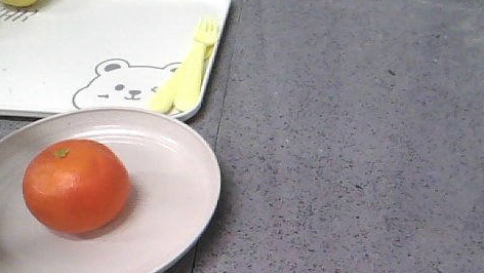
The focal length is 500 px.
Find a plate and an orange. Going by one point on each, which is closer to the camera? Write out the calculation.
Plate: pixel (168, 177), depth ≈ 41.8 cm
Orange: pixel (76, 185), depth ≈ 35.1 cm
Comparison: 35.1 < 41.8
Closer to the camera: orange
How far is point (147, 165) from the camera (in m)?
0.429
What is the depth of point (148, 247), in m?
0.370
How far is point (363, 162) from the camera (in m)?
0.432
